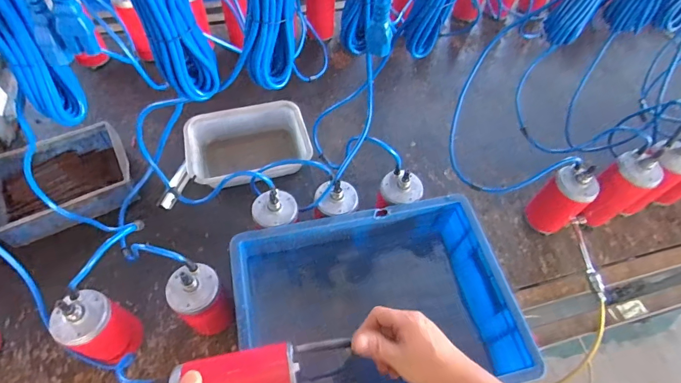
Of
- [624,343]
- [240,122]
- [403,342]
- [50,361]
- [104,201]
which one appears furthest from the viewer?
[624,343]

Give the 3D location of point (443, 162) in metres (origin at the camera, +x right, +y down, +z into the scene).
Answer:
(0.234, -0.065, 0.878)

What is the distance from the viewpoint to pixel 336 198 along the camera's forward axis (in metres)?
0.647

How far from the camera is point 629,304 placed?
0.718 metres

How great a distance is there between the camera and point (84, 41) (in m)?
0.319

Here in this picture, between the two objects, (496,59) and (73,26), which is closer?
(73,26)

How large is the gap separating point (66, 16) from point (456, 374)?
1.621 feet

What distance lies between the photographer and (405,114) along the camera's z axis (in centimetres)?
96.1

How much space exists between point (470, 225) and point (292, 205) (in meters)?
0.297

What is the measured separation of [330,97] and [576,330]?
2.350ft

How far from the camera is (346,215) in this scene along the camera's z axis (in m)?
0.641

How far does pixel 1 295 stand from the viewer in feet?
2.202

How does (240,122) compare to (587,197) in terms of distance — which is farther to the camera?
(240,122)

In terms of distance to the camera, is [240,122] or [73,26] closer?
[73,26]

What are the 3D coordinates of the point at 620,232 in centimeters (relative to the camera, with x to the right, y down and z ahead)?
(58.2, 8.5, 80.5)

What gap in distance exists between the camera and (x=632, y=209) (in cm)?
79.5

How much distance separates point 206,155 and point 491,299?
63.2 centimetres

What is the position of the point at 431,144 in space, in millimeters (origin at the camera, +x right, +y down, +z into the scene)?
(210, -108, 896)

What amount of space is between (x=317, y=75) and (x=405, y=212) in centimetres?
44.8

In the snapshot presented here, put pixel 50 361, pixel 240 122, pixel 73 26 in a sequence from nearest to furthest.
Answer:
pixel 73 26, pixel 50 361, pixel 240 122

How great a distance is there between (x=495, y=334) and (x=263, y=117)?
0.635m

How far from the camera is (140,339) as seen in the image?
0.635m

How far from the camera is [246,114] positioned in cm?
87.6
